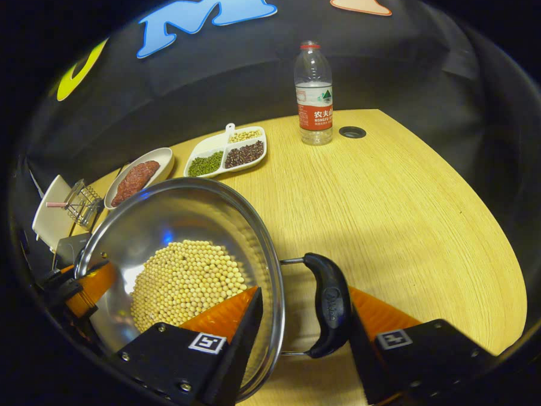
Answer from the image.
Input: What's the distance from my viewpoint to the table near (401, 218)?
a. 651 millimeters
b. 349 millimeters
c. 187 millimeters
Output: c.
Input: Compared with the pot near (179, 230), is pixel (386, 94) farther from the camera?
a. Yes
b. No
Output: a.
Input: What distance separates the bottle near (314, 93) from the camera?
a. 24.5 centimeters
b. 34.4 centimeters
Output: a.
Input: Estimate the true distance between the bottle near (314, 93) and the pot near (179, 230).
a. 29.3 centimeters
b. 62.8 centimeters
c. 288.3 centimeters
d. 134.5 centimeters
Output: a.
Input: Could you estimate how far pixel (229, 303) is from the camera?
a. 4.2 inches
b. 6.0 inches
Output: a.
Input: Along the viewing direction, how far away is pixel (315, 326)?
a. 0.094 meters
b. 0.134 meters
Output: b.
